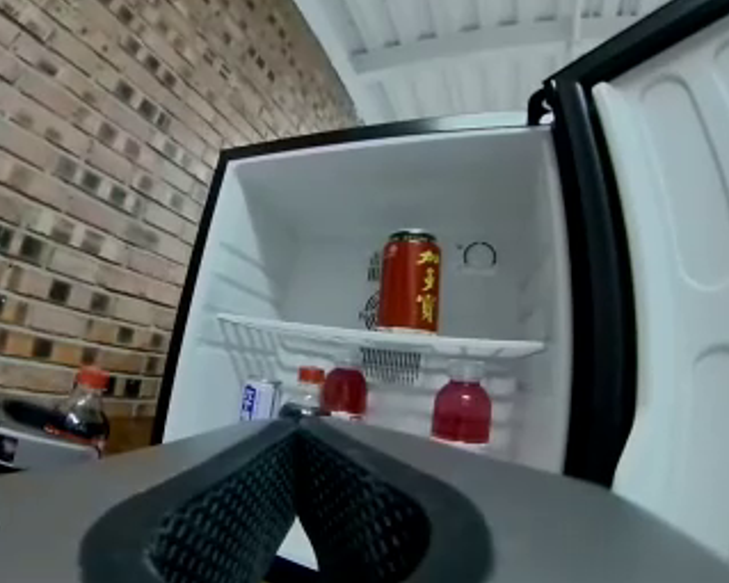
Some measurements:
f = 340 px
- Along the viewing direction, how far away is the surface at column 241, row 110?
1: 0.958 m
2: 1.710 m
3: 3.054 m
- 1
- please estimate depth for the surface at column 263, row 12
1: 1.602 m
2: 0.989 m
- 2
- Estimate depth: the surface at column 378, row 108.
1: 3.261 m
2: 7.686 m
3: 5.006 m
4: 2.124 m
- 4
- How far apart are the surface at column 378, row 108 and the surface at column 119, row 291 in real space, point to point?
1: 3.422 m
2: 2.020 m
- 2
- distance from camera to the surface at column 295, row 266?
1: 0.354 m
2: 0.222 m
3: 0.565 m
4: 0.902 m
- 3
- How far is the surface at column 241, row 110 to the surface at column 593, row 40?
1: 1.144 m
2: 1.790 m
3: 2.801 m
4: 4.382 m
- 2
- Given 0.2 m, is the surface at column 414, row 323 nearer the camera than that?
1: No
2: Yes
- 1
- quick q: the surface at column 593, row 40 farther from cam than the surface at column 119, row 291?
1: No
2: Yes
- 2
